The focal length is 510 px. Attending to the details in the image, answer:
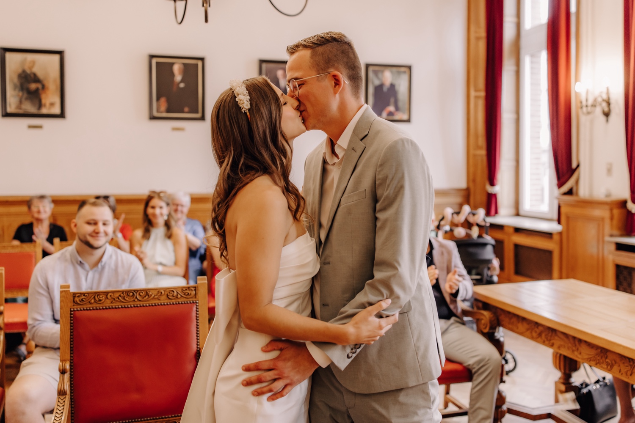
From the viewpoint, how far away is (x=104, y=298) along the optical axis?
2174 mm

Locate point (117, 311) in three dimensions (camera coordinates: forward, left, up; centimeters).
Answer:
(217, 86, -43)

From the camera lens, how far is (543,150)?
22.8ft

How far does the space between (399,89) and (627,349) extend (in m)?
5.37

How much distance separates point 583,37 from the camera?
5500mm

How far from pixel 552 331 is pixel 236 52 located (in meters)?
5.20

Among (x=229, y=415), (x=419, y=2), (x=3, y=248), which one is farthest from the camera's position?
(x=419, y=2)

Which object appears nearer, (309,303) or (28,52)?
(309,303)

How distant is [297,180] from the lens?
6801 millimetres

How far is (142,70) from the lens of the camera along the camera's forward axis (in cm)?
630

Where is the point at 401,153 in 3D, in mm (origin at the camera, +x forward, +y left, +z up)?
(1464, -245, 167)

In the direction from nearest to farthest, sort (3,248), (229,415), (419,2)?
(229,415) < (3,248) < (419,2)

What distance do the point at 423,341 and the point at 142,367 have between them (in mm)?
1248

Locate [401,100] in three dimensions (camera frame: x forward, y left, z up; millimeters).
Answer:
(7109, -1177, 1558)

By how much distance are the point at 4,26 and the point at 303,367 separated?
6.24 metres

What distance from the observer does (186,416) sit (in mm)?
1654

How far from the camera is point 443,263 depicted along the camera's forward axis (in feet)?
11.5

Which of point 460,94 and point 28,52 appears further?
point 460,94

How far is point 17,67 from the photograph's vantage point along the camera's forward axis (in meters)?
5.92

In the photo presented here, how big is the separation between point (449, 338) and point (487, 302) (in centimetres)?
34

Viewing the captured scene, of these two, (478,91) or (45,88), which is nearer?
(45,88)

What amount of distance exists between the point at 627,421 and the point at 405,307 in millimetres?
2310

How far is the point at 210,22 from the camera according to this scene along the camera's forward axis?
6469 mm
